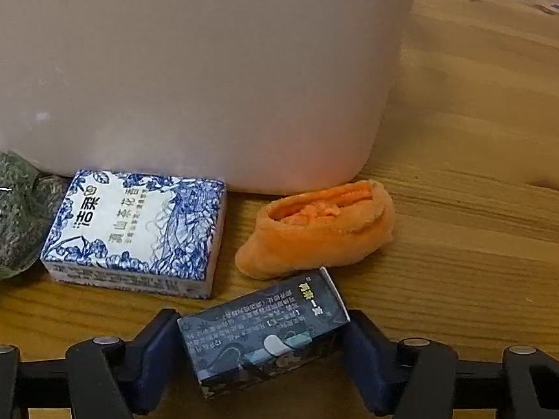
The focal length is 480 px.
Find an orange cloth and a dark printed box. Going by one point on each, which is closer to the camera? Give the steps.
Orange cloth: pixel (336, 226), depth ≈ 16.6 cm
Dark printed box: pixel (254, 337), depth ≈ 12.8 cm
Depths: 12.8 < 16.6
Closer: dark printed box
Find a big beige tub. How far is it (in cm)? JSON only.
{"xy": [204, 13], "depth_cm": 13.3}
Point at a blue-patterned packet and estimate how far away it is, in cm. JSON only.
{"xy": [142, 233], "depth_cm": 16.8}
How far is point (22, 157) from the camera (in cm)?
19.1
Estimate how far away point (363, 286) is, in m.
0.182
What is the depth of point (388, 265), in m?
0.189
